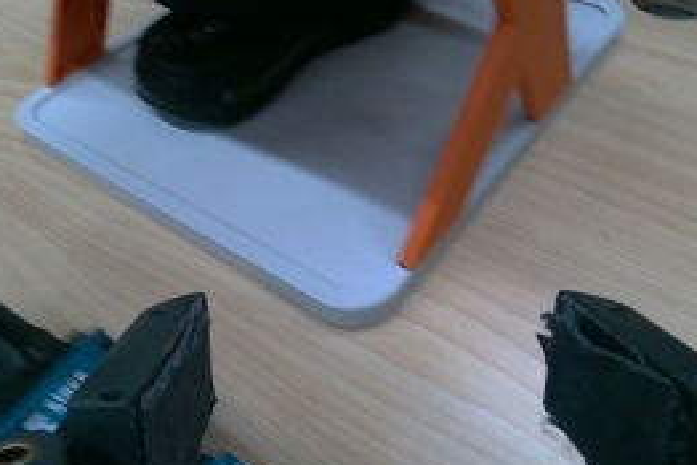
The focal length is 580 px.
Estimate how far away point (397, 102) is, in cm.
28.7
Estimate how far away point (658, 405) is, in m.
0.072
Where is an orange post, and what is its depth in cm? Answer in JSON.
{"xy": [86, 22], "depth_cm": 31.6}
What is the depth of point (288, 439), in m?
0.200
